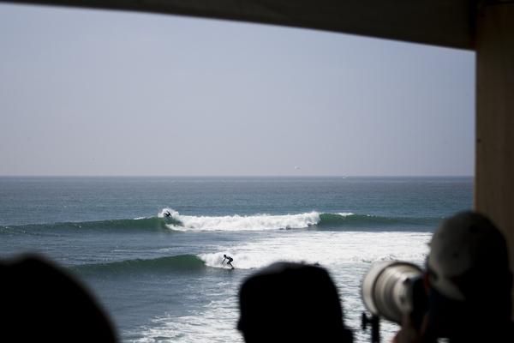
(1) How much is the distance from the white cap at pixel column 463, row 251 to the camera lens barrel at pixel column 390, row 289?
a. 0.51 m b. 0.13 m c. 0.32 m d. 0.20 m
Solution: d
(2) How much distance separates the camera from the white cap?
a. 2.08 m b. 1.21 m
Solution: a
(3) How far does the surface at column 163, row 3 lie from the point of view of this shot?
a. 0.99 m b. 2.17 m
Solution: b
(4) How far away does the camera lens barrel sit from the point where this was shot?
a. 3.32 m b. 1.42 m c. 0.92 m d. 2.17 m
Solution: d
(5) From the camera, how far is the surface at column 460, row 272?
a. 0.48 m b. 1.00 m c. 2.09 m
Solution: c
